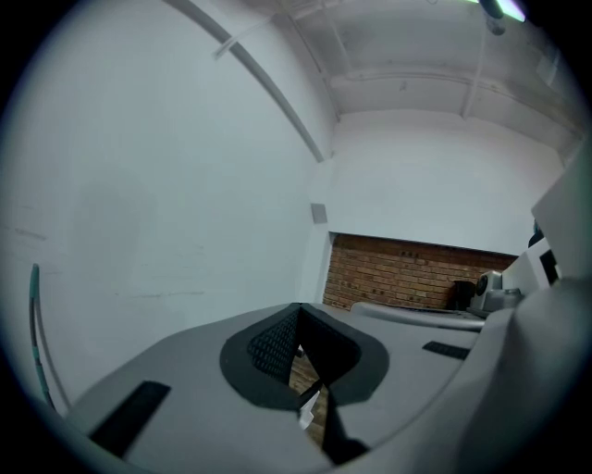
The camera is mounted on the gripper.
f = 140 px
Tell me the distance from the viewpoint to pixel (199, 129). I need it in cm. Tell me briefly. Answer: Somewhere near 43.0 centimetres.
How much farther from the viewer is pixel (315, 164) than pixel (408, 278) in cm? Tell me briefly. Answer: Pixel (315, 164) is farther by 28.3 centimetres.
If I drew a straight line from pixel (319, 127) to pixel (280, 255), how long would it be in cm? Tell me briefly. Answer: Looks like 130.4 centimetres.
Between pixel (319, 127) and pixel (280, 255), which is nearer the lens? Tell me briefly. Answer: Pixel (280, 255), I think.
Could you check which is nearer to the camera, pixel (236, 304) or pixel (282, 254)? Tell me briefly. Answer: Pixel (236, 304) is in front.
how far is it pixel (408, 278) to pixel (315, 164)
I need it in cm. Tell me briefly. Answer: roughly 145.4 centimetres
